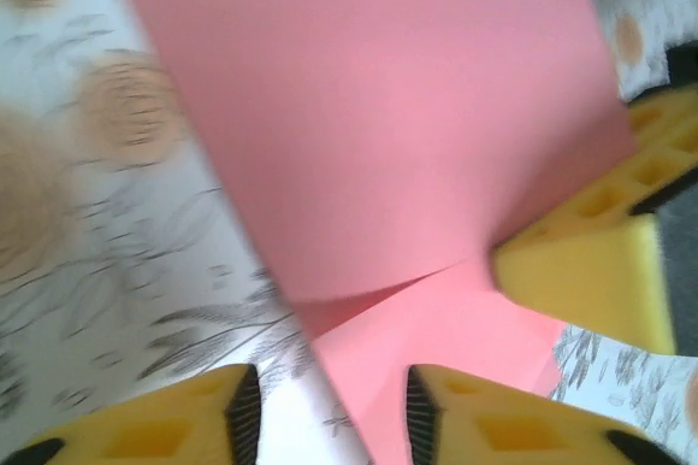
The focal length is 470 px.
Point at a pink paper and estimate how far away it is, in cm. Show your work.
Pixel: (398, 89)
Opposite edges: (203, 138), (592, 12)
Size in the image = sqrt((592 - 203)^2 + (138 - 12)^2) = 409 px
Actual size: about 10.3 cm
Depth = focal length * actual size / size in the image = 470 * 10.3 / 409 = 11.8 cm
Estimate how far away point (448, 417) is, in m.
0.068
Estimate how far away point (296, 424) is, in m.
0.137
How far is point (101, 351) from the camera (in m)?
0.112
